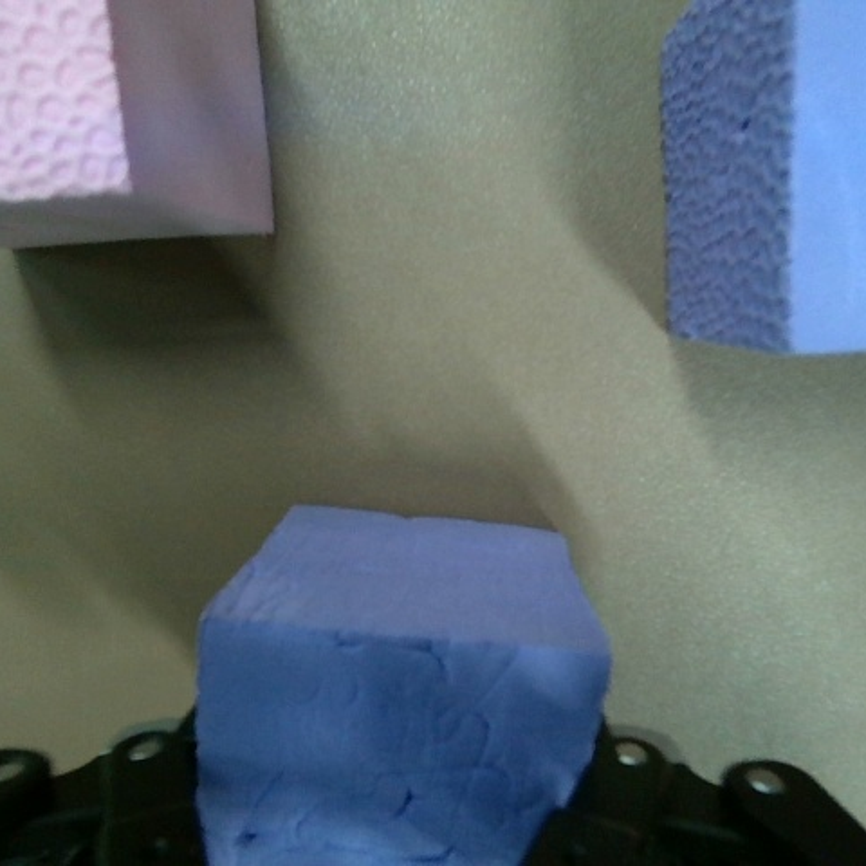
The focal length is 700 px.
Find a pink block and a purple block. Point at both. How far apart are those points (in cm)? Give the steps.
Pink block: at (35, 121), depth ≈ 8.6 cm
Purple block: at (406, 672), depth ≈ 10.2 cm
Gap in the image plane ≈ 8.6 cm
Depth gap = 10.2 - 8.6 = 1.6 cm
Total distance = √(gap in the image plane² + depth gap²) = √(8.6² + 1.6²) = 8.7 cm
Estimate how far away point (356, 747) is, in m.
0.104
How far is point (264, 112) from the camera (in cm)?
14.4
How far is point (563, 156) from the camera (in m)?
0.145
